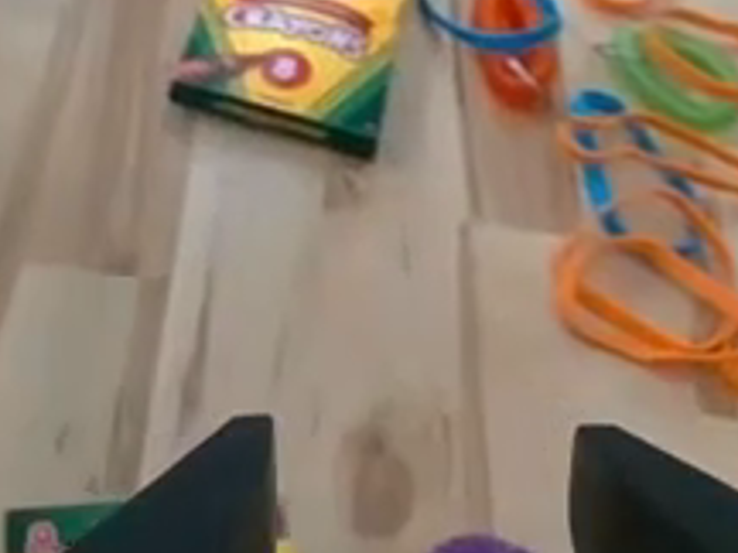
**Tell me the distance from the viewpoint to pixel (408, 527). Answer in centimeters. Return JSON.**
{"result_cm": 29.5}

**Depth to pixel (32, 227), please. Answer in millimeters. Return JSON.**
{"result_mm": 329}

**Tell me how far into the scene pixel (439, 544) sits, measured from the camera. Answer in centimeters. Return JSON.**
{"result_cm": 29.4}

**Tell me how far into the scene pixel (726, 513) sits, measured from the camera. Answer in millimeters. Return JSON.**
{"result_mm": 84}

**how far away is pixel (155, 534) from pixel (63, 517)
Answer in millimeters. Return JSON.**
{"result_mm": 211}

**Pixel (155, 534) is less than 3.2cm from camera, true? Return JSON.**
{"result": false}

